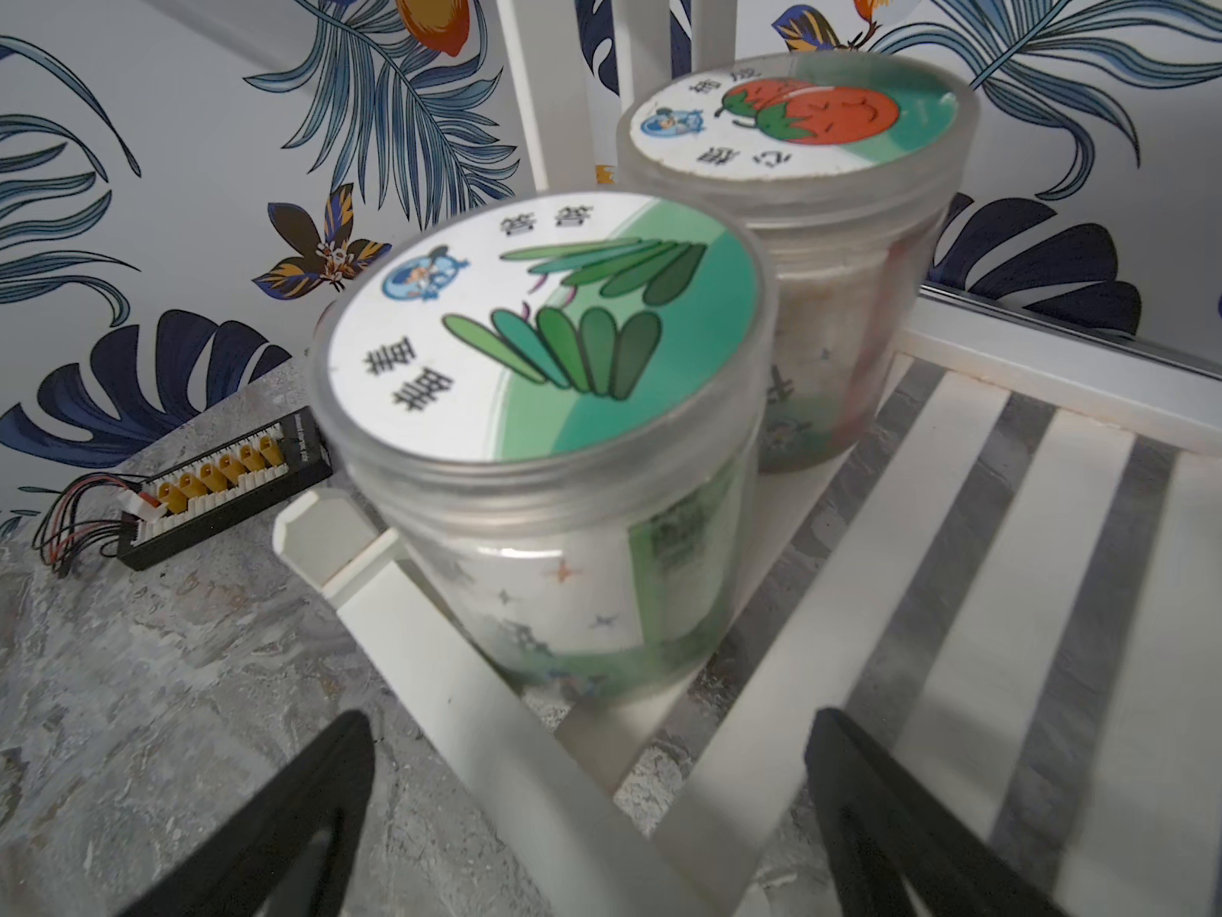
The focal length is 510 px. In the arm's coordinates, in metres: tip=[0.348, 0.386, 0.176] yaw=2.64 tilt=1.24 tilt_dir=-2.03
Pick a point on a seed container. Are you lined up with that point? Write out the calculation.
Seed container: at (544, 445)
Going straight down, the gripper lands at: (613, 779)
Error right in the image ≈ -0.001 m
Error up in the image ≈ 0.019 m
Image right, in the arm's axes = (cos(yaw), sin(yaw)) = (cos(2.64), sin(2.64)) = (-0.877, 0.481)
Image up, in the arm's axes = (-sin(yaw), cos(yaw)) = (-0.481, -0.877)
Move = error right × image right + error up × image up = -0.001 × (-0.877, 0.481) + 0.019 × (-0.481, -0.877) = (-0.008, -0.017) m
Target = tip + move = (0.348, 0.386) + (-0.008, -0.017) = (0.340, 0.369) m
Distance to move = √((-0.008)² + (-0.017)²) = 0.019 m
Lined up (within 0.02 m)? 0.019 < 0.02, so yes
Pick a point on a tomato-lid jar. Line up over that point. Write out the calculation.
Tomato-lid jar: at (798, 137)
Going straight down, the gripper lands at: (613, 779)
Error right in the image ≈ 0.053 m
Error up in the image ≈ 0.099 m
Image right, in the arm's axes = (cos(yaw), sin(yaw)) = (cos(2.64), sin(2.64)) = (-0.877, 0.481)
Image up, in the arm's axes = (-sin(yaw), cos(yaw)) = (-0.481, -0.877)
Move = error right × image right + error up × image up = 0.053 × (-0.877, 0.481) + 0.099 × (-0.481, -0.877) = (-0.094, -0.061) m
Target = tip + move = (0.348, 0.386) + (-0.094, -0.061) = (0.254, 0.325) m
Distance to move = √((-0.094)² + (-0.061)²) = 0.112 m
Lined up before moving (within 0.02 m)? 0.112 ≥ 0.02, so no
